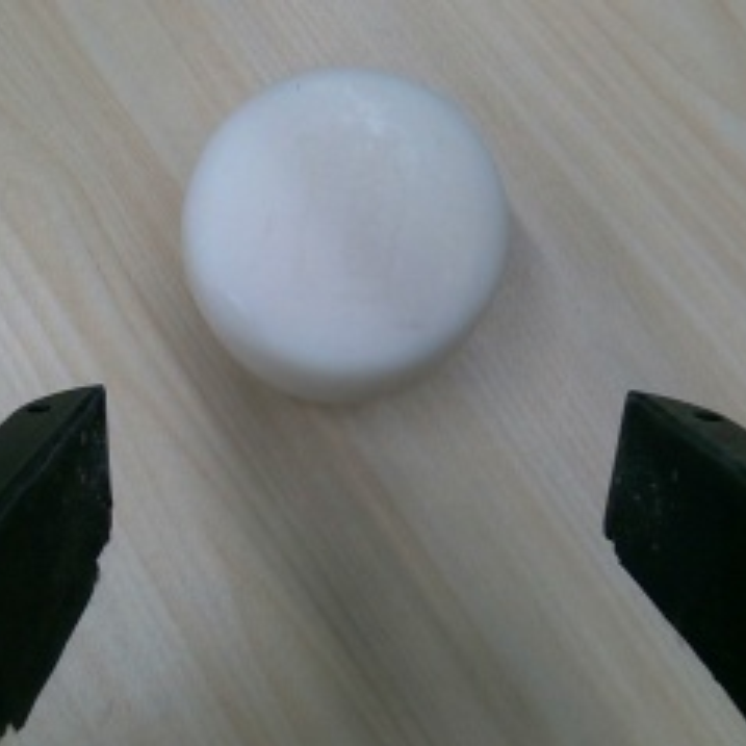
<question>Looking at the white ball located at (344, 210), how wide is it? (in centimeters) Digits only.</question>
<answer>6.4</answer>
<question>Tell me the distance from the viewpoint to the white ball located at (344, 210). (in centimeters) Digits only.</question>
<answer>12.7</answer>
